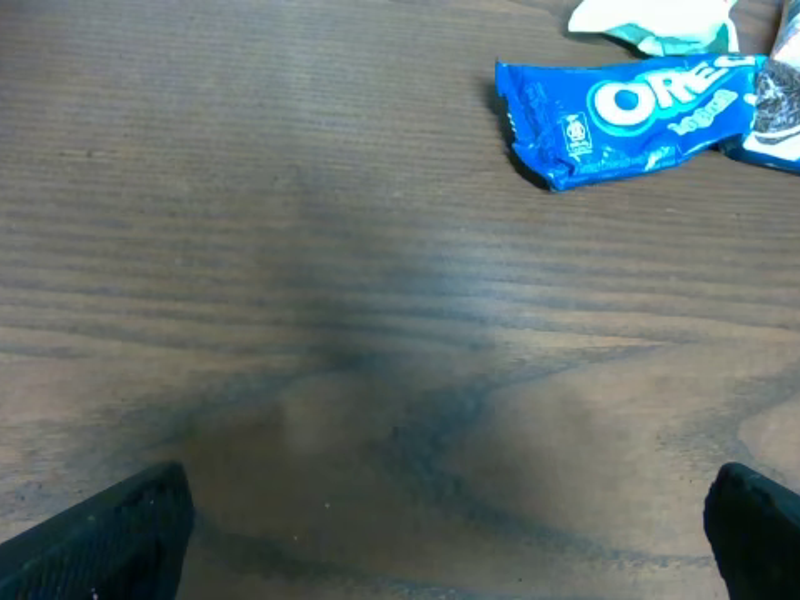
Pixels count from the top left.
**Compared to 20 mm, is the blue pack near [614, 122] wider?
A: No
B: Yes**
B

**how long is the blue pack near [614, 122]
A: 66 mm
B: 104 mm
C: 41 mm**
B

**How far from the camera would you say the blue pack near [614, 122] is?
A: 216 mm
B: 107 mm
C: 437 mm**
A

